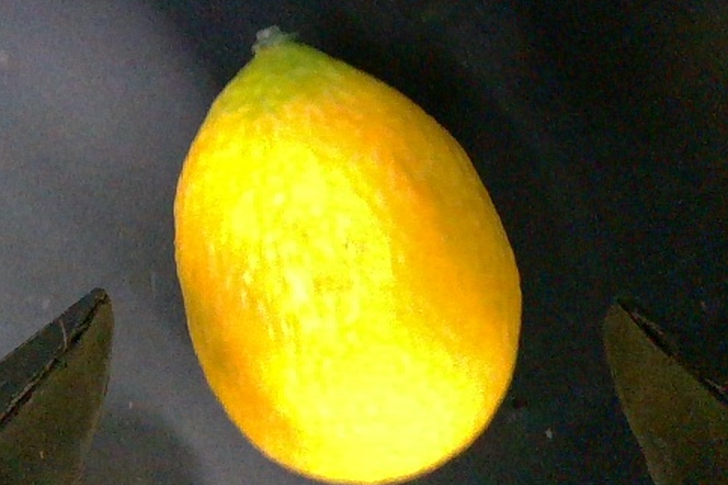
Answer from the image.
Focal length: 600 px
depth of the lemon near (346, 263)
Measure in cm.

The camera is 9.0 cm from the lemon near (346, 263).

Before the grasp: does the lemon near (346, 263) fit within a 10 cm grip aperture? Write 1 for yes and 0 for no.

1

